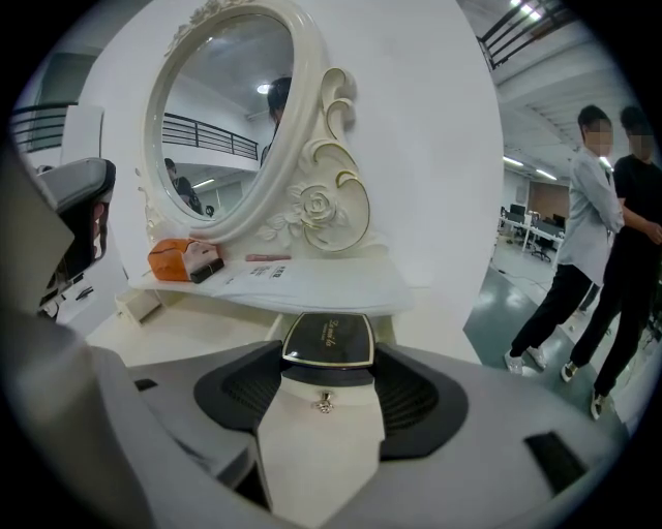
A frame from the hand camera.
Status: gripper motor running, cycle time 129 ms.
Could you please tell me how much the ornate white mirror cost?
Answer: I'm sorry, but I can't tell the mirror's price from a photo.
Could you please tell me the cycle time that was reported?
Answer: The reported cycle time is 129 ms.
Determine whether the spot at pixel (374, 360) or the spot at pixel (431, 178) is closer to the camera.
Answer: spot at pixel (374, 360)
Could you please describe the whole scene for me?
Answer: A gripper is in front of a white dressing table with an ornate oval mirror, and a black item with gold trim and lettering sits between its jaws. An orange pouch and a few other small things rest on the table. To the right, two people stand in an office-like room with desks and chairs in the background.
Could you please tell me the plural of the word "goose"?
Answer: The plural of "goose" is "geese".
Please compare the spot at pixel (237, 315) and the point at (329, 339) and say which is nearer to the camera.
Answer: point at (329, 339)
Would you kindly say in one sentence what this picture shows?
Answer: It shows a wide-angle view from a gripper at a white vanity table with a decorative mirror, with two people standing off to the right.
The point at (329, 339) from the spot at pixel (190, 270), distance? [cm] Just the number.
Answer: 28.6
